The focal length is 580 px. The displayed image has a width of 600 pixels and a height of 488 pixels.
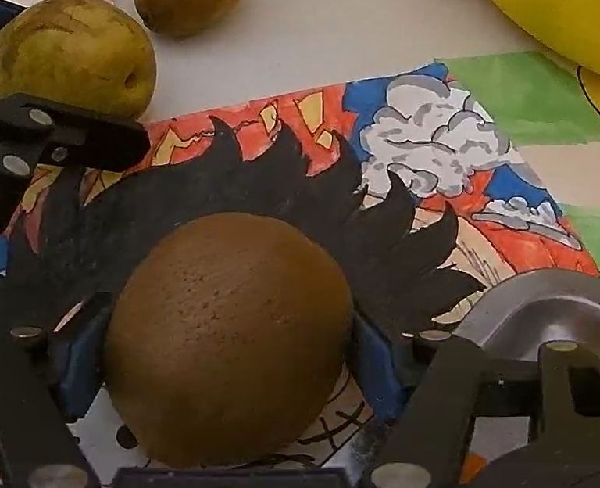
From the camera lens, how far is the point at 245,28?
24.7 centimetres

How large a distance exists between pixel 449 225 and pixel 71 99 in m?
0.133

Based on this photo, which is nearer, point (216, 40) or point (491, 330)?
point (491, 330)

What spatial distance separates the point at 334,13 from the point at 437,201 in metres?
0.113

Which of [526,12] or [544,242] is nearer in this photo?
[544,242]

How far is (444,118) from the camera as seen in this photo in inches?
8.93

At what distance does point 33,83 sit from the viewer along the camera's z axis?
0.163m

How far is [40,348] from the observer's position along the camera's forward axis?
96 millimetres

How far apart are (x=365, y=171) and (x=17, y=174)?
12.4cm

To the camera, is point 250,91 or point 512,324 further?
point 250,91

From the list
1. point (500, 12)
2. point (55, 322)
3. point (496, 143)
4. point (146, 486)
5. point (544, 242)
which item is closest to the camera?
point (146, 486)

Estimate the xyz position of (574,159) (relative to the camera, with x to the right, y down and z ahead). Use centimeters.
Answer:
(11.6, -3.2, 22.4)

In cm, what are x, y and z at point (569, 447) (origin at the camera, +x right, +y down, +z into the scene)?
(3.3, 2.6, 6.4)

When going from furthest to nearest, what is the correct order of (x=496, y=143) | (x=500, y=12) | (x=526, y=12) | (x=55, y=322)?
(x=500, y=12), (x=526, y=12), (x=496, y=143), (x=55, y=322)

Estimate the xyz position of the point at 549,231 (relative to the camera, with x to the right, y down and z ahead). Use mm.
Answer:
(91, -2, 200)

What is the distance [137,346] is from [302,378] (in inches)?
1.30

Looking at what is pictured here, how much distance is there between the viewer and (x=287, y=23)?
0.825 feet

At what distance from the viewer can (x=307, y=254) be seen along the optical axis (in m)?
0.123

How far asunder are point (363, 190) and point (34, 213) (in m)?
0.113

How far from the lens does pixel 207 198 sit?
19.2 centimetres

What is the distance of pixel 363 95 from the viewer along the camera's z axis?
0.230 m

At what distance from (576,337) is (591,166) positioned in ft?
0.284

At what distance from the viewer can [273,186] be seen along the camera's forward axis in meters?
0.198
